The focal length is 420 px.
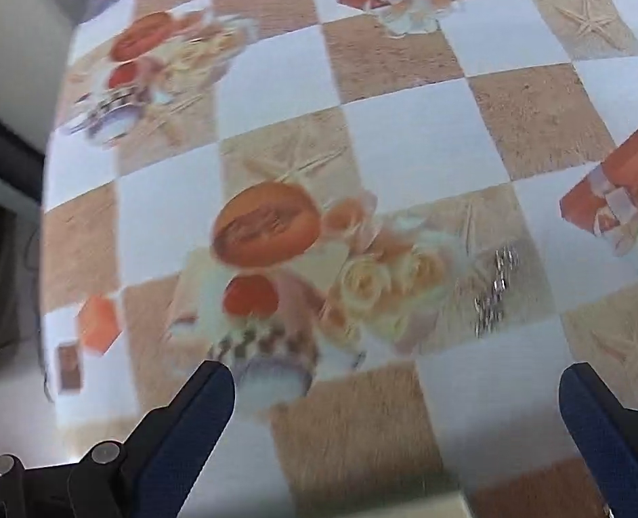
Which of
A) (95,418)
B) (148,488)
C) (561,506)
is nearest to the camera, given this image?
(148,488)

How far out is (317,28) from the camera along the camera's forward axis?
0.217m

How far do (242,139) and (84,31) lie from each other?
0.209 meters

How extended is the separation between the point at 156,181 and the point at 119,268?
0.163 feet

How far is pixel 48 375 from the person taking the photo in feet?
0.647

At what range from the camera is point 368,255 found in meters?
0.180

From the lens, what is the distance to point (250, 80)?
0.707 ft

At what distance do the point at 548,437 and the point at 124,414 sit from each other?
197 millimetres

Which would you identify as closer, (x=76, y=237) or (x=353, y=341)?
(x=353, y=341)

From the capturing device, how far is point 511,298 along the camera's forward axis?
0.536 ft

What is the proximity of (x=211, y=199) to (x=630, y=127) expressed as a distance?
224 millimetres

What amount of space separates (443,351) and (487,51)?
0.161 meters

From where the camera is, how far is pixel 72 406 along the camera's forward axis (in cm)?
19.0

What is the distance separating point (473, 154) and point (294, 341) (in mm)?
119

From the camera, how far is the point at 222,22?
232 mm

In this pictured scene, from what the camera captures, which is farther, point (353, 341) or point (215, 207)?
point (215, 207)

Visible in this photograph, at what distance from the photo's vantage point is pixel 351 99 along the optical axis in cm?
20.1

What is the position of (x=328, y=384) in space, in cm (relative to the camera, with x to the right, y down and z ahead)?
(0.3, 5.3, 17.0)

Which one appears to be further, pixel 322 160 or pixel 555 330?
pixel 322 160

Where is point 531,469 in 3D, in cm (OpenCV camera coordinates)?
(8.5, 9.1, 14.3)

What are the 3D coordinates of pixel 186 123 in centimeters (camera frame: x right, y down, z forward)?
(-7.6, -7.4, 21.7)

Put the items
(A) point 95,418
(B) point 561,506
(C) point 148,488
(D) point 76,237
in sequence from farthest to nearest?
(D) point 76,237, (A) point 95,418, (B) point 561,506, (C) point 148,488

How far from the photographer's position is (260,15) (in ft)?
0.745
